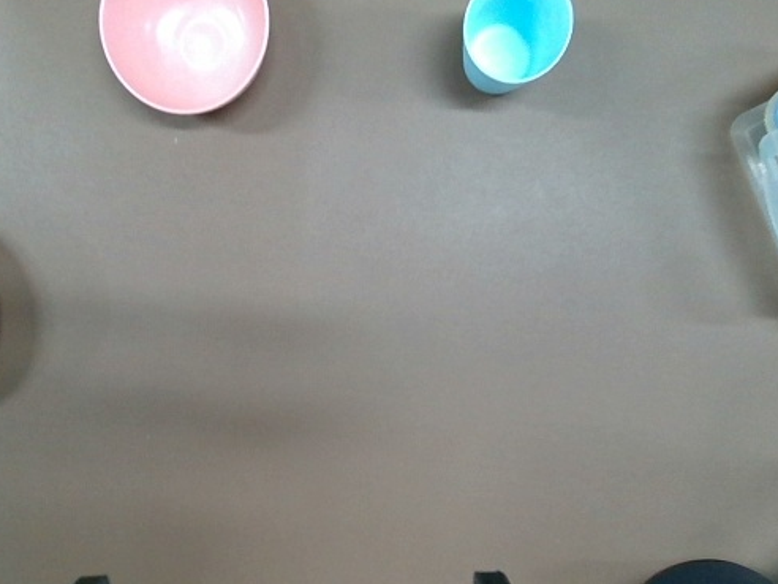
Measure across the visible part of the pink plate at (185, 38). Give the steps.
True size ≈ 13.0 cm
Opposite edges: (103, 45), (266, 45)
Apparent size = 266 − 103 = 163 px
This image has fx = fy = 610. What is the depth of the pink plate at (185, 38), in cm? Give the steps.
Distance = focal length × true size ÷ apparent size = 610 × 13.0 ÷ 163 = 48.7 cm
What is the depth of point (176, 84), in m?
0.512
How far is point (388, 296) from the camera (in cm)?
54.9
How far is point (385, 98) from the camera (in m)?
0.521
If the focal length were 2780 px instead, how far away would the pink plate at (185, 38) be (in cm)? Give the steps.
Distance = focal length × true size ÷ apparent size = 2780 × 13.0 ÷ 163 = 221.7 cm
